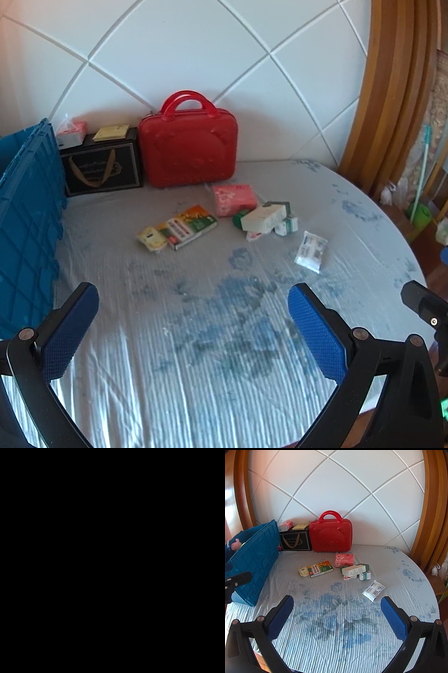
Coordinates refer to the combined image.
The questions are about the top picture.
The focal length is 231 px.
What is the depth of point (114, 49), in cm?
54.4
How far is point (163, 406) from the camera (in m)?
0.308
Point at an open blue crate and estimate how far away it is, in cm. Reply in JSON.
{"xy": [7, 219], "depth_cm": 26.7}
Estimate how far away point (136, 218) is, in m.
0.665
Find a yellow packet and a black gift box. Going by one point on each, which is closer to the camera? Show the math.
Yellow packet: at (153, 239), depth ≈ 57.6 cm
Black gift box: at (103, 165), depth ≈ 68.0 cm
Comparison: 57.6 < 68.0
Answer: yellow packet
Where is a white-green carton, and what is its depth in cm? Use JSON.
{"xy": [265, 216], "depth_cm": 55.7}
